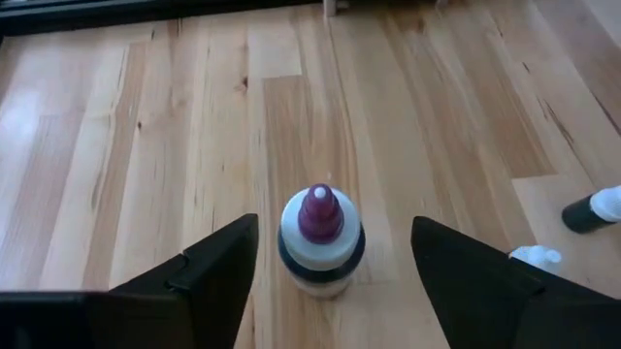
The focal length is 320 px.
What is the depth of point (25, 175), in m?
0.23
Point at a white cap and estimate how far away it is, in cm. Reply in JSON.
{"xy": [604, 203], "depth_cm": 17.1}
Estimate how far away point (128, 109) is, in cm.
25.3
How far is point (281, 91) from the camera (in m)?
0.25
